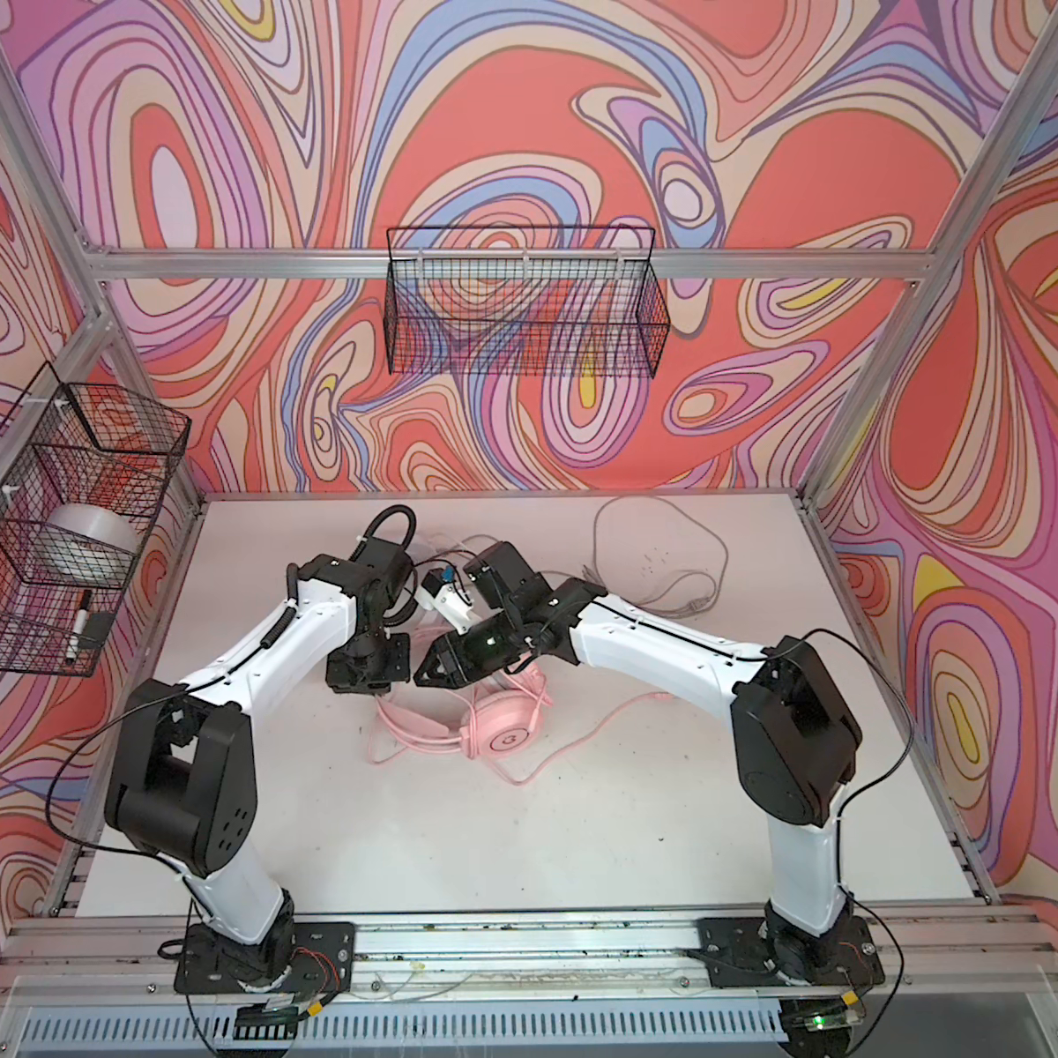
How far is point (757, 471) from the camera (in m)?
1.272
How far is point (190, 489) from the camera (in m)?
1.228
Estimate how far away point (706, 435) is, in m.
1.198
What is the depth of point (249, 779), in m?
0.489
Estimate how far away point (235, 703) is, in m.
0.479
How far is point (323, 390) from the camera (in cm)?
111.4
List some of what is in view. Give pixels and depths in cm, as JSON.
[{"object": "grey white headphone cable", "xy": [726, 564], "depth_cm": 114.1}]
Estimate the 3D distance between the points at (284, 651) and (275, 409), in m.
0.711
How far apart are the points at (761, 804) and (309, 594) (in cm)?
43.9
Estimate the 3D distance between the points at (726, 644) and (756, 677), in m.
0.040
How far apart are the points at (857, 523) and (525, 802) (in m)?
0.782
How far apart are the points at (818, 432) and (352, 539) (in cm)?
92.2
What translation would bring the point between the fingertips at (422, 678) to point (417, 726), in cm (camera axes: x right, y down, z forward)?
-0.3, 5.3, -4.1
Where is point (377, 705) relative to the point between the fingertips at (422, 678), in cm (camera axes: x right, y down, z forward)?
-5.6, 3.1, -2.0
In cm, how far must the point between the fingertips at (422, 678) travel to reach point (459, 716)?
7.3
